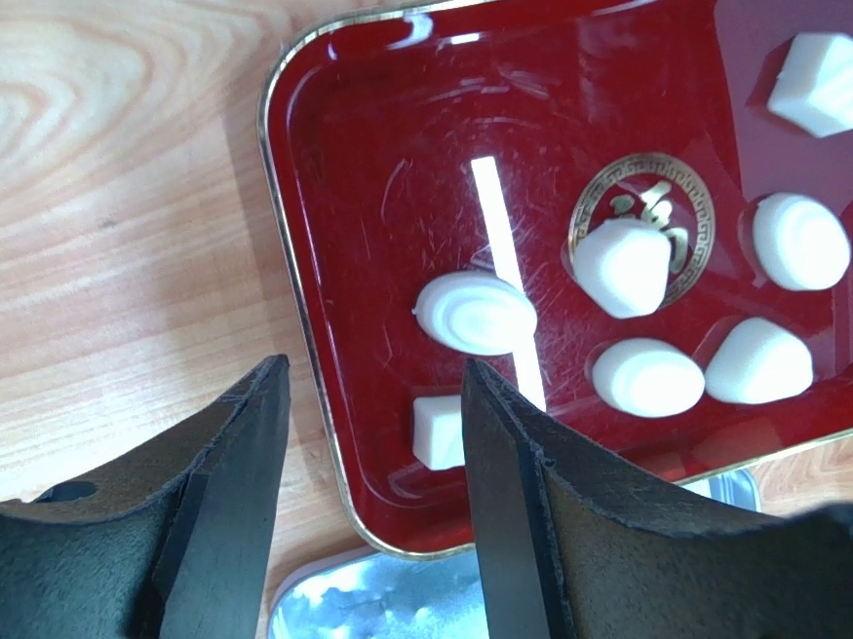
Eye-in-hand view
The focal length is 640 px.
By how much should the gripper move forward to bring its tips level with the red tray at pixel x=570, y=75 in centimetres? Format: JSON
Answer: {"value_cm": 10.3}
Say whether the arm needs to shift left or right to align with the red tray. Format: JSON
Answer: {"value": "right"}
